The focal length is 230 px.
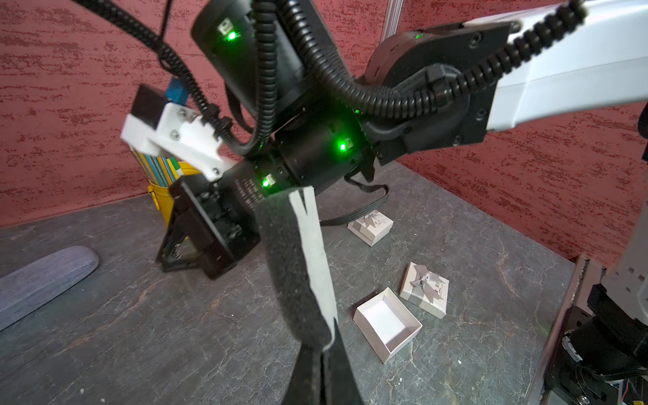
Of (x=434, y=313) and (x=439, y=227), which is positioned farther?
(x=439, y=227)

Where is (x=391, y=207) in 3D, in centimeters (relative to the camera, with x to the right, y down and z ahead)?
(19.3, 1.6, 62.8)

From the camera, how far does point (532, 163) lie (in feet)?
1.940

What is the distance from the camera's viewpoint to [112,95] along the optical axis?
44.3 cm

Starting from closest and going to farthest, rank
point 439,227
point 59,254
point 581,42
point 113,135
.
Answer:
1. point 581,42
2. point 59,254
3. point 113,135
4. point 439,227

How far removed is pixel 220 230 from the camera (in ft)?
0.516

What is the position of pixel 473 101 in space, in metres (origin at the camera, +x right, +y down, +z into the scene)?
(0.086, -0.053, 0.129)

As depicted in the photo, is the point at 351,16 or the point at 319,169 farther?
the point at 351,16

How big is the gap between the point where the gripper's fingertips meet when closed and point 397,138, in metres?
0.106

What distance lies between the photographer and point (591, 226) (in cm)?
54.0

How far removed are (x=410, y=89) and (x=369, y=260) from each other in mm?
394

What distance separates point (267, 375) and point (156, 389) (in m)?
0.132

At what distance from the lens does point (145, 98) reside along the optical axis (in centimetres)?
17.0

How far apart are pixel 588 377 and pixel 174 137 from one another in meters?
0.595

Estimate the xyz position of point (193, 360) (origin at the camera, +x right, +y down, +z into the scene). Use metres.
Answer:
(-0.170, 0.199, 0.303)

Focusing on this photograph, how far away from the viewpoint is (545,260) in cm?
54.0

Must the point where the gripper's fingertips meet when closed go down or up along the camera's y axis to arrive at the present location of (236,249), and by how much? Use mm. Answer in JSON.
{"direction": "up", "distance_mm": 19}

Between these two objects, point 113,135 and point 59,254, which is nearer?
point 59,254

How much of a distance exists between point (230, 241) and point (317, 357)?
0.358ft

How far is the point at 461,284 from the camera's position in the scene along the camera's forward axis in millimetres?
457

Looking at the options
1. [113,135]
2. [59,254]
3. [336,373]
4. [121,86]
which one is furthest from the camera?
[113,135]

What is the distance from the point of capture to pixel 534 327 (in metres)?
0.404

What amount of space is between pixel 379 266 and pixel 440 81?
0.397 m

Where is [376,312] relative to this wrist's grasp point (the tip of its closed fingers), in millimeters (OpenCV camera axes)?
(94, 126, 291)

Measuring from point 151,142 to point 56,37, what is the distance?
1.351ft

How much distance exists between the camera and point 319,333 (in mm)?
70

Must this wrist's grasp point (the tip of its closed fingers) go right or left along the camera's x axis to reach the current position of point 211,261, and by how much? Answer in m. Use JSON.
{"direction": "left", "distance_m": 0.076}
